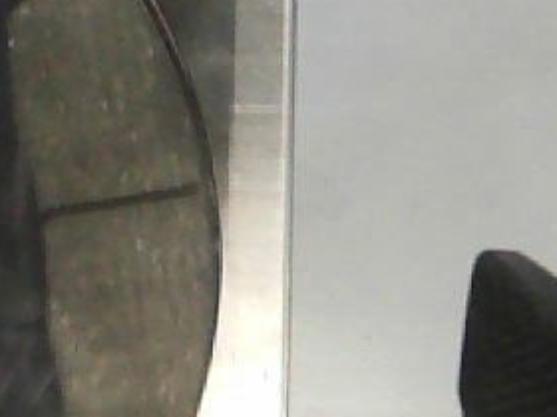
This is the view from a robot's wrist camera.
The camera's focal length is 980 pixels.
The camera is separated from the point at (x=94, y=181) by 19.3 cm.
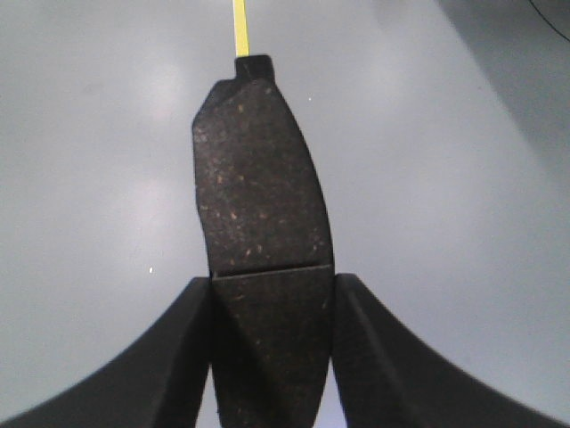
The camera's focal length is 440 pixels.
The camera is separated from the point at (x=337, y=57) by 188.6 cm.
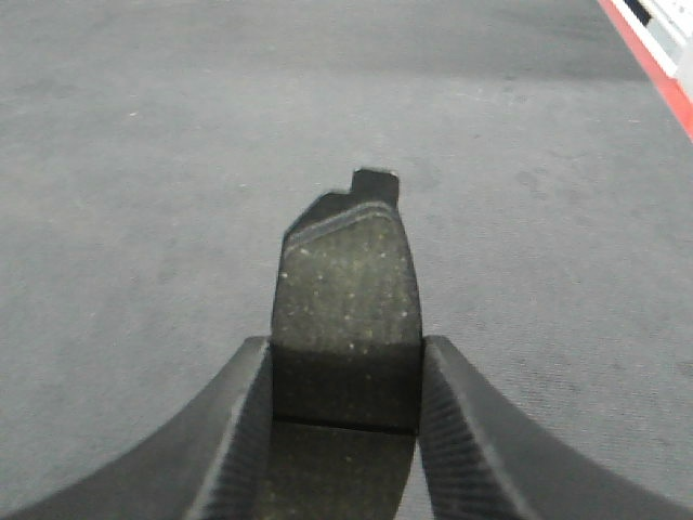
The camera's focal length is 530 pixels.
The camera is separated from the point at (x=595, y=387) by 35.2 cm.
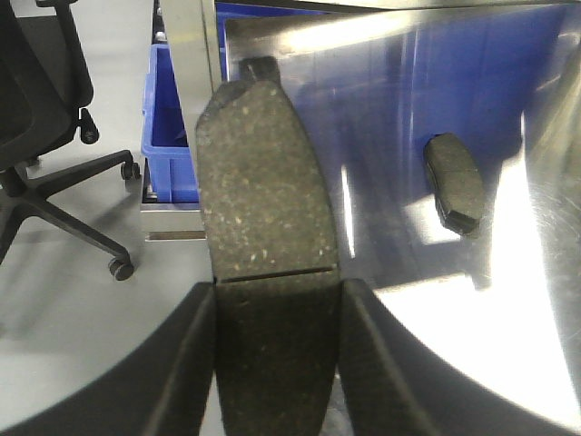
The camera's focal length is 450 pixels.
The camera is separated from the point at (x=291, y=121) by 12.5 cm.
